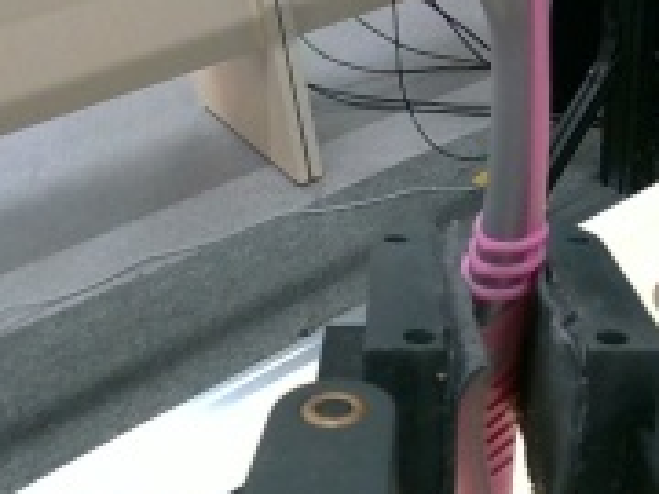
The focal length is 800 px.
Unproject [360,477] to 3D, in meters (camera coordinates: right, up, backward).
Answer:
(0.003, -0.018, -0.063)

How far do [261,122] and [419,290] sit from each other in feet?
5.853

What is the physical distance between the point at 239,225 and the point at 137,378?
0.440 metres

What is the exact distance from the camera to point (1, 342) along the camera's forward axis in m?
1.518

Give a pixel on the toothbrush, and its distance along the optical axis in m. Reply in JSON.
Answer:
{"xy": [510, 9], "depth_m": 0.076}

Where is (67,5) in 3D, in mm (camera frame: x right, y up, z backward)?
(-436, 408, -1382)

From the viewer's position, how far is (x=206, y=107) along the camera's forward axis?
2.170 meters

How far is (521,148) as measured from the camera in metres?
0.083

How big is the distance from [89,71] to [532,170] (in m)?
1.479

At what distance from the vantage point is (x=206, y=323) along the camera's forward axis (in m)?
1.463

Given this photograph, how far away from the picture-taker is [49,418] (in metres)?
1.339

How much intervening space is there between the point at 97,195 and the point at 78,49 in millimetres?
522

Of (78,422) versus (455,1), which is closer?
(78,422)

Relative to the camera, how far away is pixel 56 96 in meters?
1.457

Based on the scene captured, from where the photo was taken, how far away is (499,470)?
96 millimetres

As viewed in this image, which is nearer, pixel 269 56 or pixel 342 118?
pixel 269 56

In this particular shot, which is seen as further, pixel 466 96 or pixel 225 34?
pixel 466 96

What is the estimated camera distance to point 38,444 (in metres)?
1.299
